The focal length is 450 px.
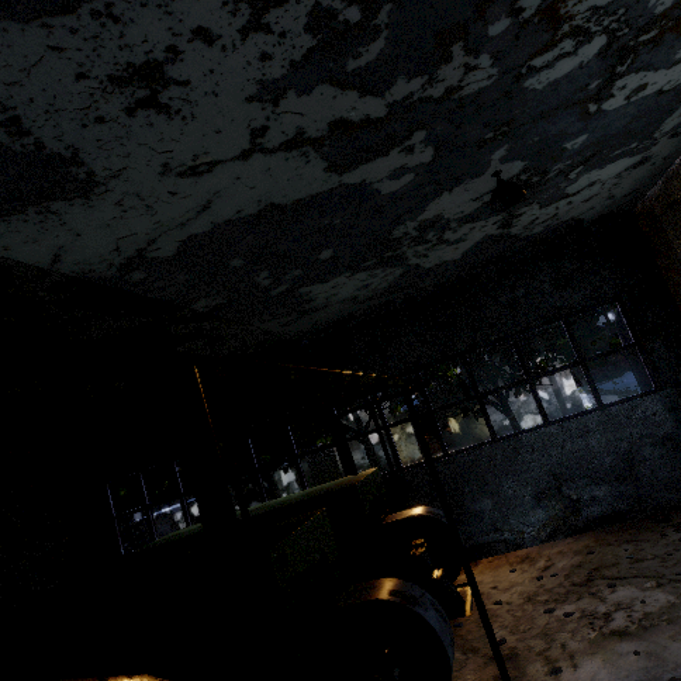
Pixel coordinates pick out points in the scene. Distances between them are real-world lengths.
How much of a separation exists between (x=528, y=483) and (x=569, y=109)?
8.54 m

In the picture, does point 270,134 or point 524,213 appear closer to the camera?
point 270,134

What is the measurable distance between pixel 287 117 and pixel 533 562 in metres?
10.2

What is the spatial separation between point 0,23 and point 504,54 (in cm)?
392

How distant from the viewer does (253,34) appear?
10.8 feet

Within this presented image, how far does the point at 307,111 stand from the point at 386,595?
570 cm

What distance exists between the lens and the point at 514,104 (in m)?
5.07

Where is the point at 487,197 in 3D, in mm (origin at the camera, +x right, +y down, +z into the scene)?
(2432, -2333, 7319)

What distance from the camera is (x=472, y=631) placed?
7858 millimetres

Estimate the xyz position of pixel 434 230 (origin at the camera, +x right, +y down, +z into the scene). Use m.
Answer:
(1.69, -1.95, 7.96)

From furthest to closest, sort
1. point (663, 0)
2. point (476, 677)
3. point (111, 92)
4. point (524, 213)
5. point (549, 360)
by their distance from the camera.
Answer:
point (549, 360)
point (524, 213)
point (476, 677)
point (663, 0)
point (111, 92)

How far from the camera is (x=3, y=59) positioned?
9.74 feet

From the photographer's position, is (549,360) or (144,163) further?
(549,360)

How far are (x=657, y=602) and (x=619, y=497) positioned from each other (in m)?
3.85

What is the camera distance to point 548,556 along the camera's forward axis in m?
9.82

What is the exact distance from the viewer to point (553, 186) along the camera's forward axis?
7731 mm

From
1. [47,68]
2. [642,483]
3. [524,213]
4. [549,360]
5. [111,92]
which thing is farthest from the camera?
[549,360]

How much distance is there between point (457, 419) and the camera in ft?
109

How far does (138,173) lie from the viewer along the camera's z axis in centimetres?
432

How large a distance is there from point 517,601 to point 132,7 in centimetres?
1004

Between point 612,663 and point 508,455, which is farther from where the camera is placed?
point 508,455

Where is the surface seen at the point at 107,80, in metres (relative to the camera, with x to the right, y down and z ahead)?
(-1.64, -1.84, 3.32)

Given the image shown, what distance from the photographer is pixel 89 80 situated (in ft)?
10.8
